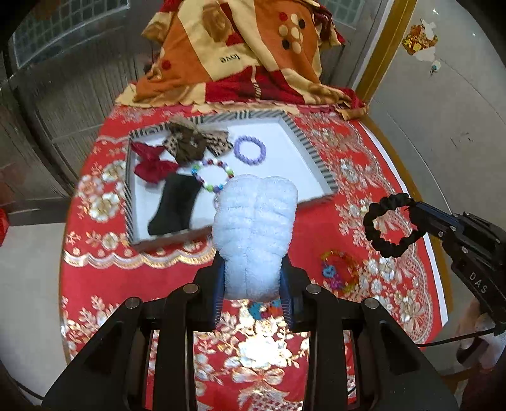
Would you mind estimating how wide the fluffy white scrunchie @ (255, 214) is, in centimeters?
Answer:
Around 4.4 cm, I'd say.
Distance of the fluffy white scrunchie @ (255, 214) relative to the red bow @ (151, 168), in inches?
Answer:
Straight line: 9.4 in.
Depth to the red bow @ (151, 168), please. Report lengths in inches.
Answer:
It's about 10.8 in away.
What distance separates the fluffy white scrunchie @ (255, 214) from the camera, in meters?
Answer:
Its depth is about 0.106 m.
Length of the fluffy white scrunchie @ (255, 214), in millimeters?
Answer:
It's about 72 mm long.
